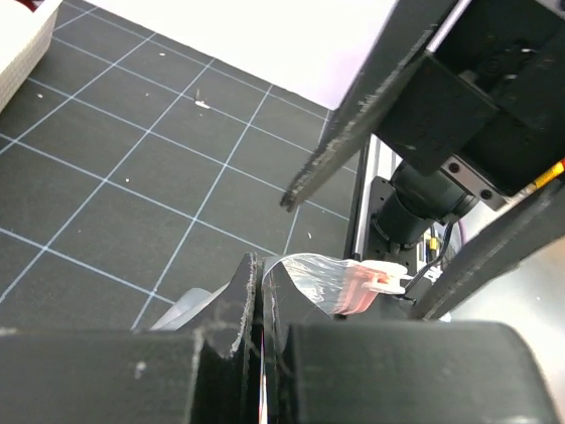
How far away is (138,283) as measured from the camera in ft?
1.202

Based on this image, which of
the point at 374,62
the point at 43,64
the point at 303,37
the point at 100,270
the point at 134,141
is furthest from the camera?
the point at 303,37

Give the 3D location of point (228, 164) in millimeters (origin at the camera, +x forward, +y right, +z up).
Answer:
(514, -71, 61)

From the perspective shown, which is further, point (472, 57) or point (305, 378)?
point (472, 57)

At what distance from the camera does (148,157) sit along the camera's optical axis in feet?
1.553

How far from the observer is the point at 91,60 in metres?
0.557

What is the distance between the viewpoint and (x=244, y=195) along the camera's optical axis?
1.598 feet

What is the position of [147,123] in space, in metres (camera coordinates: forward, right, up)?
(0.512, -0.177, 0.116)

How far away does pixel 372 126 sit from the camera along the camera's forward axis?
0.567ft

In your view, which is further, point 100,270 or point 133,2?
point 133,2

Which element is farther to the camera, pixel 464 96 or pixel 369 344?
pixel 464 96

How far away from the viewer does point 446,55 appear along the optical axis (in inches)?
6.32

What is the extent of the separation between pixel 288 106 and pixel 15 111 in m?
0.386

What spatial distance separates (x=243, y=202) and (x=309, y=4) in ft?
1.207

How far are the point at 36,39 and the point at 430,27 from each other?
1.599 ft

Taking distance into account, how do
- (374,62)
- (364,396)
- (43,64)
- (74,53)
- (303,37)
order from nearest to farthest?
(364,396) < (374,62) < (43,64) < (74,53) < (303,37)

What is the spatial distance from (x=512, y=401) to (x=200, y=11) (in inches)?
29.88

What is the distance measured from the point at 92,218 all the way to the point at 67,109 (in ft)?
0.574

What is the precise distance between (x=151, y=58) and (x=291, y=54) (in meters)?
0.237

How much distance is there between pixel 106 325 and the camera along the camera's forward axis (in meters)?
0.332

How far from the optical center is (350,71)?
2.259ft

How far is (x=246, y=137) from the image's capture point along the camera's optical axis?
564 mm

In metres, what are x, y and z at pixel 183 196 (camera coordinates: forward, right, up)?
(0.454, -0.114, 0.017)
